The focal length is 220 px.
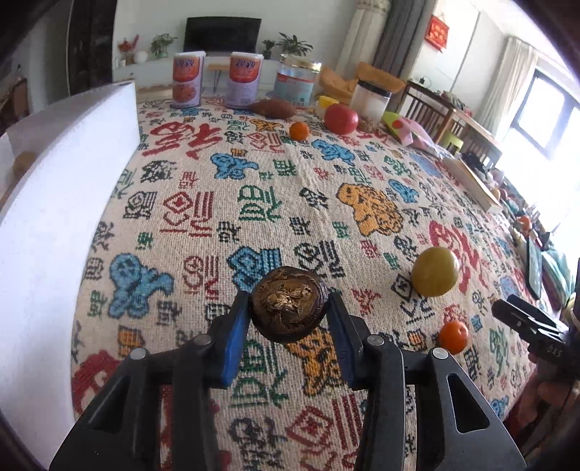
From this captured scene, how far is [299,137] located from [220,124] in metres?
0.136

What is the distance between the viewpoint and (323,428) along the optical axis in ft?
0.349

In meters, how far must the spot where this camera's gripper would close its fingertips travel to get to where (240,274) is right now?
0.053

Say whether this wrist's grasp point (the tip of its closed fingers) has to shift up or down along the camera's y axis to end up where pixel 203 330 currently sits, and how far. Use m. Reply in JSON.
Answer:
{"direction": "down", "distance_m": 0.026}

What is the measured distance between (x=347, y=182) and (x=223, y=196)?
0.527 ft

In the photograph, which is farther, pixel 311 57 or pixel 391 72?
pixel 311 57

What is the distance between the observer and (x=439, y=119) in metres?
1.446

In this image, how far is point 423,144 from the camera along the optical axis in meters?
0.466

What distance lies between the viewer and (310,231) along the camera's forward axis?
8.38 inches

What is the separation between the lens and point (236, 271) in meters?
0.170

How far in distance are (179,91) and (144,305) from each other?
400 mm

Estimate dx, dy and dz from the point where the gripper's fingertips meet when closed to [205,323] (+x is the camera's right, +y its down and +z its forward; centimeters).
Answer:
(-5.5, 2.2, 0.8)

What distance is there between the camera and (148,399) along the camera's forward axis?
0.151 feet

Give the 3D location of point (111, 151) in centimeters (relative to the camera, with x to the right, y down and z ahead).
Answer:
(-18.9, -9.6, 17.2)

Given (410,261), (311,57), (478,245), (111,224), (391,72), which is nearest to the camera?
(111,224)

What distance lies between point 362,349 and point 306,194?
19.7 centimetres

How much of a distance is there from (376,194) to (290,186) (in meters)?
0.121

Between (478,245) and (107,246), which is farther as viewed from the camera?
(478,245)

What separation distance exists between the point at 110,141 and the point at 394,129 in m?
0.563

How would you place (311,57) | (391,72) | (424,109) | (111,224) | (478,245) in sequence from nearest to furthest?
1. (111,224)
2. (478,245)
3. (424,109)
4. (391,72)
5. (311,57)

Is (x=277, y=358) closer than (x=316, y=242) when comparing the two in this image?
Yes

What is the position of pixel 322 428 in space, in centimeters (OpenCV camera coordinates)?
(2.3, 12.3, 10.6)

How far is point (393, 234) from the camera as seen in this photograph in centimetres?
23.9

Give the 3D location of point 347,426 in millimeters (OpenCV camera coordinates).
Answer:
(41, 126, 108)

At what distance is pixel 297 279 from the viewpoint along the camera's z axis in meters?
0.109

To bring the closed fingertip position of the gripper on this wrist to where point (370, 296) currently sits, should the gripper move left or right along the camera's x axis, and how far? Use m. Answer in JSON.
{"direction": "right", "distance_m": 0.072}

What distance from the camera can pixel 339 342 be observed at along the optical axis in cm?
8.4
